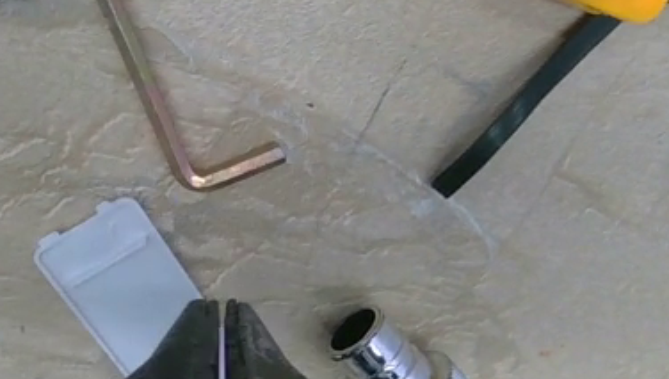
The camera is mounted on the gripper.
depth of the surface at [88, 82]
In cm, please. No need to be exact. That's 14 cm.
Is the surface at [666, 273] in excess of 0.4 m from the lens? No
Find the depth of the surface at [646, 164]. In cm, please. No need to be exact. Approximately 19 cm.
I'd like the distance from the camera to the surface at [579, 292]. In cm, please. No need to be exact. Depth: 20 cm.
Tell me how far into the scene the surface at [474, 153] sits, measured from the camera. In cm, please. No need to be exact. The surface at [474, 153] sits about 16 cm away.
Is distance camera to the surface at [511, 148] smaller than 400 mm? Yes
